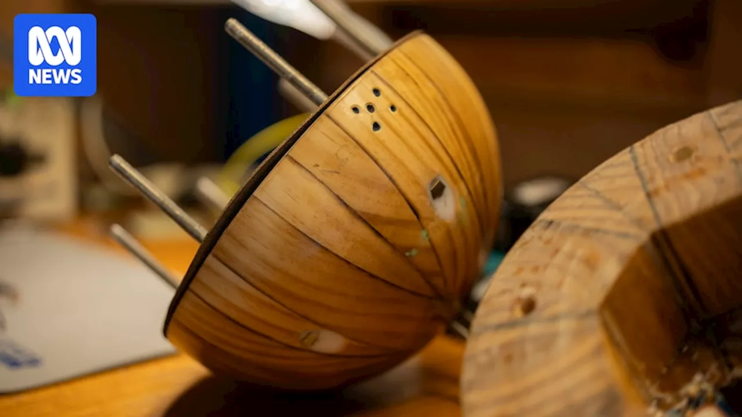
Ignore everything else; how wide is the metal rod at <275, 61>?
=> 0.8 cm
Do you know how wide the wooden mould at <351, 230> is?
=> 18.4 cm
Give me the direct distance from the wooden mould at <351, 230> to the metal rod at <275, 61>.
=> 11.2 cm
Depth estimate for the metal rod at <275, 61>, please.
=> 55.6 cm
